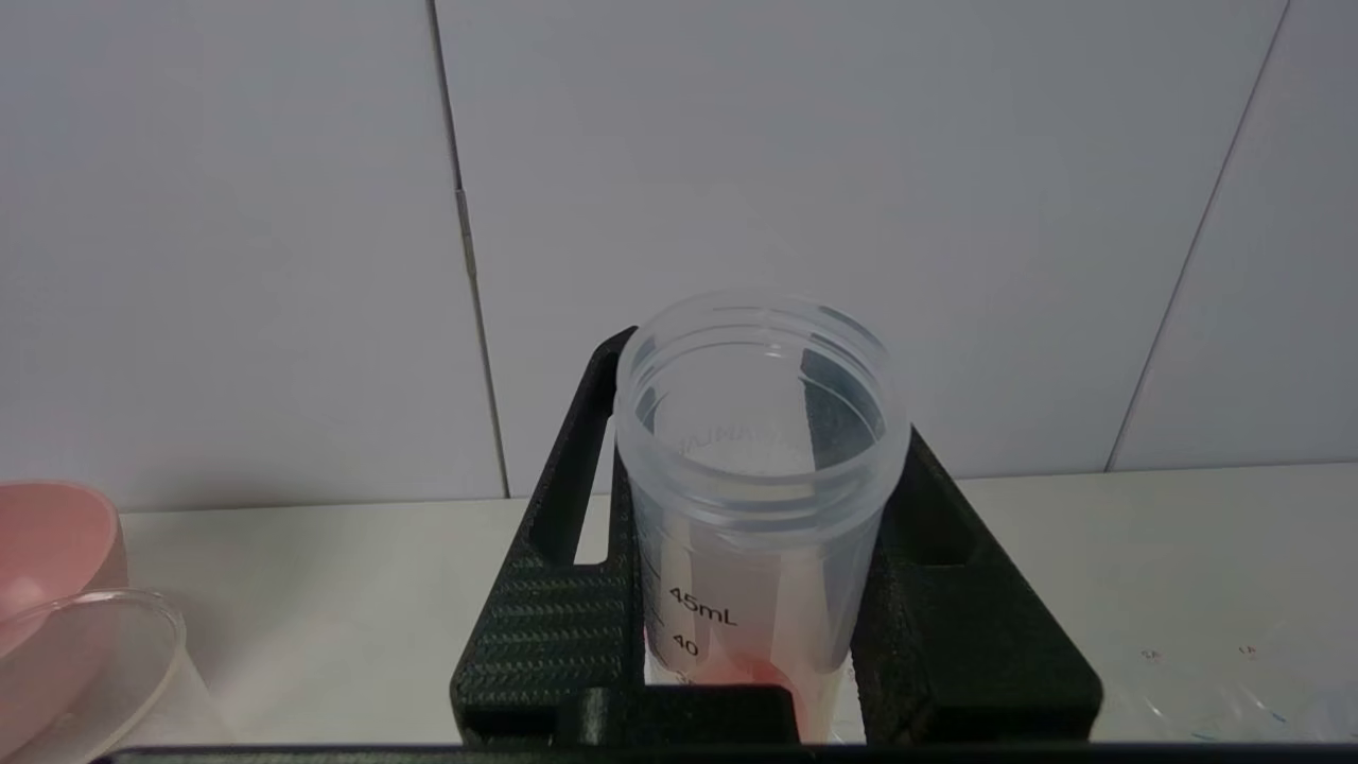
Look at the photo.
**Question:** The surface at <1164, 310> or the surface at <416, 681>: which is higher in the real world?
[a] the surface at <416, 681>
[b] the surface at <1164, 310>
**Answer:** b

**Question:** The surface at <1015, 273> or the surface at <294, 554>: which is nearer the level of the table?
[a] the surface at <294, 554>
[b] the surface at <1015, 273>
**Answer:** a

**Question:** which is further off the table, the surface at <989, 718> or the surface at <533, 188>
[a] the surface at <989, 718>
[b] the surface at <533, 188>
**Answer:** a

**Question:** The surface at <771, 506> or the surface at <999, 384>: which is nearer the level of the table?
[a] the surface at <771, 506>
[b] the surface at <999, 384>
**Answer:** b

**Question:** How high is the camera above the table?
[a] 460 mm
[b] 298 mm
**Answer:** b

